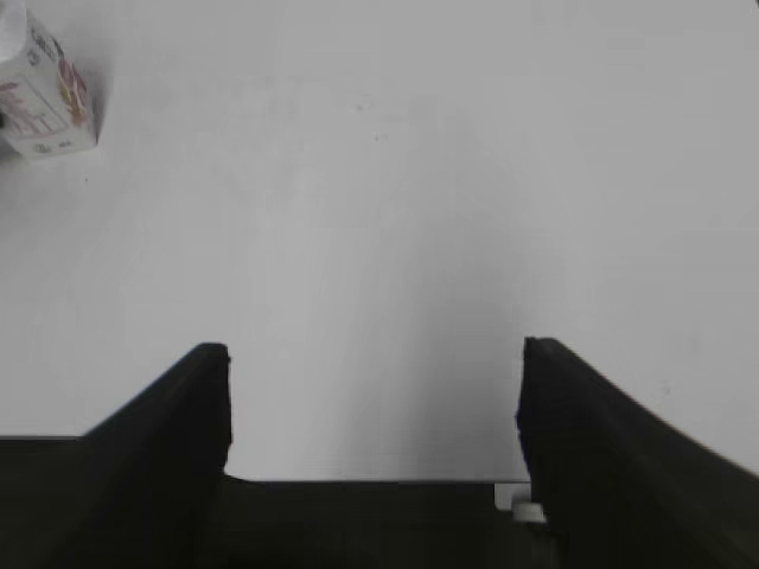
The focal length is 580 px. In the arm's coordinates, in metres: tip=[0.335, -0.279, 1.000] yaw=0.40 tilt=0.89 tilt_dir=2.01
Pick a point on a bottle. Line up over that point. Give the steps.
Bottle: pixel (42, 90)
Going straight down, the gripper lands at: (389, 492)
Offset right in the image ≈ -0.212 m
Offset up in the image ≈ 0.233 m
Image right, in the arm's axes = (cos(yaw), sin(yaw)) = (cos(0.40), sin(0.40)) = (0.921, 0.389)
Image up, in the arm's axes = (-sin(yaw), cos(yaw)) = (-0.389, 0.921)
Move = offset right × image right + offset up × image up = -0.212 × (0.921, 0.389) + 0.233 × (-0.389, 0.921) = (-0.286, 0.132) m
Goal = tip + move = (0.335, -0.279) + (-0.286, 0.132) = (0.049, -0.147) m
Length of the move = √((-0.286)² + 0.132²) = 0.315 m
Lined up before moving (within 0.02 m)? 0.315 ≥ 0.02, so no
